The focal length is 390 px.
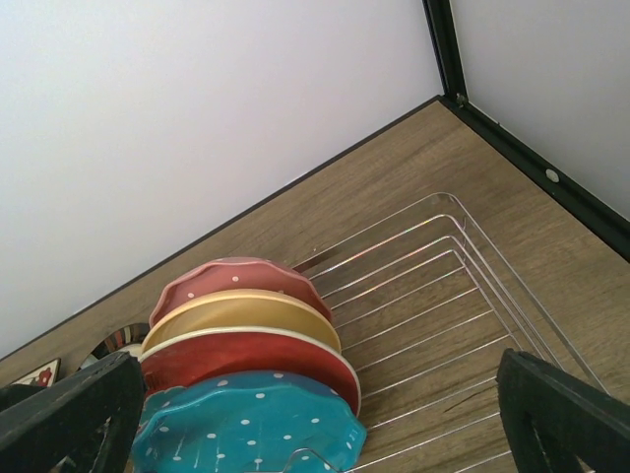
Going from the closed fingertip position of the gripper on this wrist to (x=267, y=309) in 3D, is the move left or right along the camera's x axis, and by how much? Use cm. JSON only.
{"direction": "left", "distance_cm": 4.1}

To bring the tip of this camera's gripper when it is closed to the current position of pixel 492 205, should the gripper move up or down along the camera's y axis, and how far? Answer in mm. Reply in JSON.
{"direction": "up", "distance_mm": 74}

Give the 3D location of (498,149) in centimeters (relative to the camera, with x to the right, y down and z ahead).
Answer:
(28.9, -13.6, 59.4)

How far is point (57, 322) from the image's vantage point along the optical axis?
0.82m

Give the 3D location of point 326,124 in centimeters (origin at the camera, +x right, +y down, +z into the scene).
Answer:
(2.4, -20.0, 68.7)

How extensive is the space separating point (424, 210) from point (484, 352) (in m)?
0.21

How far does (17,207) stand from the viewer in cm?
63.4

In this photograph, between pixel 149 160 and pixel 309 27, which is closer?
pixel 309 27

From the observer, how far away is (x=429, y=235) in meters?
0.51

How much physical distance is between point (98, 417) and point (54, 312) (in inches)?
35.09

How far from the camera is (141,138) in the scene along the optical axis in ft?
2.01

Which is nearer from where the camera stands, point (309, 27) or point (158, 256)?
point (309, 27)

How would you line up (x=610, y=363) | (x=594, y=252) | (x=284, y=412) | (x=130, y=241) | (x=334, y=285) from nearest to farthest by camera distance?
(x=284, y=412) < (x=610, y=363) < (x=594, y=252) < (x=334, y=285) < (x=130, y=241)

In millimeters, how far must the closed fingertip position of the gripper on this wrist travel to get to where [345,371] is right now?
242

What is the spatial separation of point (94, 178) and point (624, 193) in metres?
0.75

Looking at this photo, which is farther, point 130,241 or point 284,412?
point 130,241

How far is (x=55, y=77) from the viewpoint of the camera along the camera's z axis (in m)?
0.53

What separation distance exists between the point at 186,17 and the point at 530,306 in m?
0.56

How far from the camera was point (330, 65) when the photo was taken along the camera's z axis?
2.030ft

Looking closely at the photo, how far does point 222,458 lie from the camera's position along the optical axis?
346mm

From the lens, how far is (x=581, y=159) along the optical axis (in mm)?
468

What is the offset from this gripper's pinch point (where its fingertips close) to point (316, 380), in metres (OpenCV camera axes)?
(0.001, 0.090, 0.234)

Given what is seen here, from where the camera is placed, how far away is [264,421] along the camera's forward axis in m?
0.32

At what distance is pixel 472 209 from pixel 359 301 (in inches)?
7.53

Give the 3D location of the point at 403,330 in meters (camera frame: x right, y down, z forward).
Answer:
(0.106, 0.110, 0.450)

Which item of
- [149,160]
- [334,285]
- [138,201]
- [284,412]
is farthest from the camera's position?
[138,201]

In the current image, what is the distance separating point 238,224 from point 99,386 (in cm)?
64.9
